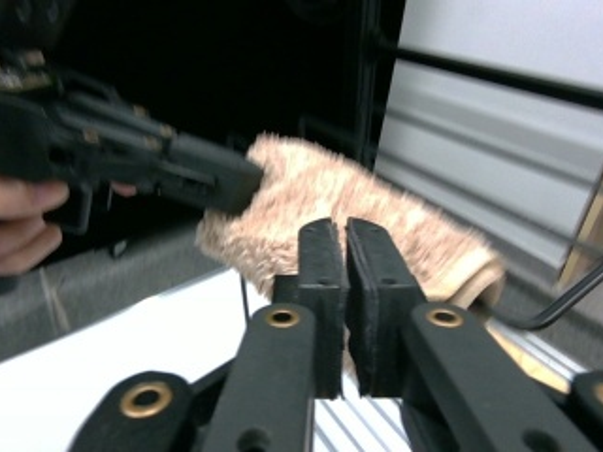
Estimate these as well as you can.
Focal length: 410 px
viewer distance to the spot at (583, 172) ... 119 cm.
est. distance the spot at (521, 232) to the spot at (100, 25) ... 144 cm.
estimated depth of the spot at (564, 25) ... 108 cm.
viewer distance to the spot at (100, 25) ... 106 cm.
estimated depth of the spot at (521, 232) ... 142 cm.
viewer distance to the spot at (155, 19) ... 112 cm.
